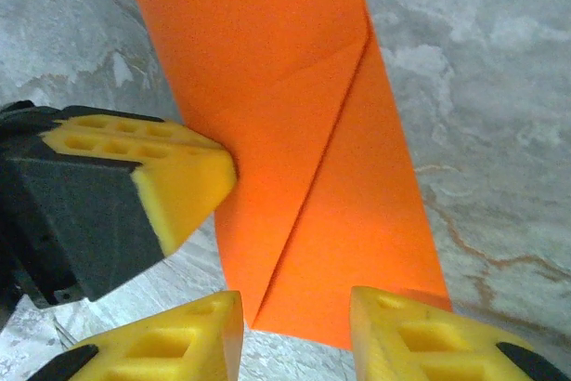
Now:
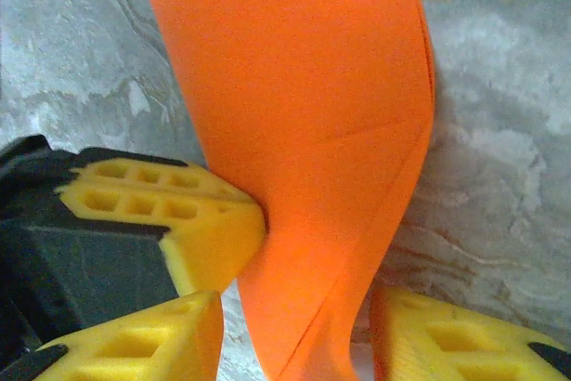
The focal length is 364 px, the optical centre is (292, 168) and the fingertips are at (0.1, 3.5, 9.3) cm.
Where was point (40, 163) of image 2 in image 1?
[27, 115]
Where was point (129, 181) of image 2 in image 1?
[108, 130]
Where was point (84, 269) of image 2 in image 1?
[66, 200]
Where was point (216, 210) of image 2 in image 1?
[187, 153]
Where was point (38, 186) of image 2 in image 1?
[24, 133]
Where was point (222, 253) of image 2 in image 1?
[193, 190]
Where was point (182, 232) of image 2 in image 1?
[154, 167]
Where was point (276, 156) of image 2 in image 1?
[241, 103]
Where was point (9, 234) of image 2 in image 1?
out of view
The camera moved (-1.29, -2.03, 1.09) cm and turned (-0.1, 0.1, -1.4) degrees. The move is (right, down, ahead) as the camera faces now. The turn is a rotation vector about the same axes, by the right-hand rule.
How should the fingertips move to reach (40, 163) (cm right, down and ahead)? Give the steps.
Match in image 1: (27, 115)
Lens distortion: small
Without the rotation = (27, 115) rotated by (0.1, -0.1, 1.4) degrees = (27, 108)
Disparity in y = 108 - 163 = -55 px
Pixels from centre = 108 - 168 = -60 px
Depth = (focal length * move down - pixels from centre * move ahead) / disparity = (364 * (-2.03) - (-60) * 1.09) / (-55) = (-738.92 - (-65.4)) / (-55) = -673.52 / (-55) = 12.2 cm
Right of the camera = (x - centre x) * depth / focal length = (40 - 292) * 12.2 / 364 = -8.4 cm
Down from the camera = (y - centre y) * depth / focal length = (163 - 168) * 12.2 / 364 = -0.2 cm
Offset = (right, down, depth) - fingertips = (-8.4, -0.2, 12.2) - (0.1, 3.5, 9.3) = (-8.5, -3.7, 2.9) cm
Would closing now pinch that exact spot? no
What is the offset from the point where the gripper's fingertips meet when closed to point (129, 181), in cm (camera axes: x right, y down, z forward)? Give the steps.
Match in image 1: (108, 130)
Lens distortion: small
Without the rotation = (108, 130) rotated by (0.1, -0.1, 1.4) degrees = (108, 125)
Disparity in y = 125 - 181 = -56 px
Pixels from centre = 125 - 168 = -43 px
Depth = (focal length * move down - pixels from centre * move ahead) / disparity = (364 * (-2.03) - (-43) * 1.09) / (-56) = (-738.92 - (-46.87)) / (-56) = -692.05 / (-56) = 12.4 cm
Right of the camera = (x - centre x) * depth / focal length = (129 - 292) * 12.4 / 364 = -5.6 cm
Down from the camera = (y - centre y) * depth / focal length = (181 - 168) * 12.4 / 364 = 0.4 cm
Offset = (right, down, depth) - fingertips = (-5.6, 0.4, 12.4) - (0.1, 3.5, 9.3) = (-5.7, -3.1, 3.1) cm
Would closing now pinch that exact spot? no
